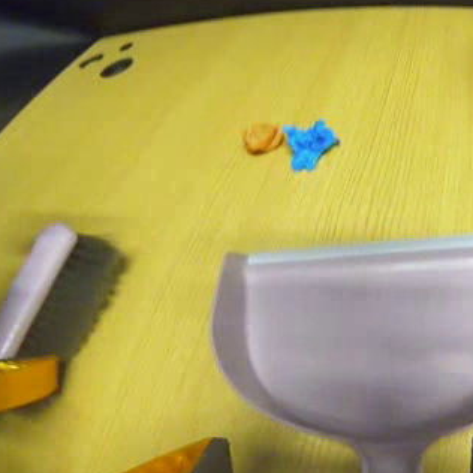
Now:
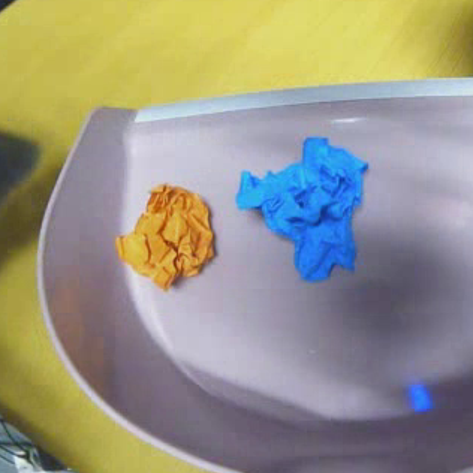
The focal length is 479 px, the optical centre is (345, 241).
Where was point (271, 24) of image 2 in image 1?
[329, 100]
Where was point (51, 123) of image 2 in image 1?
[109, 241]
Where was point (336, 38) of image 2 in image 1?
[404, 100]
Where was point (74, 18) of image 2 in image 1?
[87, 133]
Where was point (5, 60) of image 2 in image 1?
[16, 187]
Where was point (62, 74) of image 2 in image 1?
[101, 187]
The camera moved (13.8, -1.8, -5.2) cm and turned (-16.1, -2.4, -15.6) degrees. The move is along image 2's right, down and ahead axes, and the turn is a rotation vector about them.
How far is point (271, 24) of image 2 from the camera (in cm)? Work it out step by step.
In image 1: (329, 100)
Lens distortion: too large to triangulate
Depth by eye ≈ 44.6 cm
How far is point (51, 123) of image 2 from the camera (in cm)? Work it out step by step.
In image 1: (109, 241)
Lens distortion: too large to triangulate
Depth by eye ≈ 40.3 cm
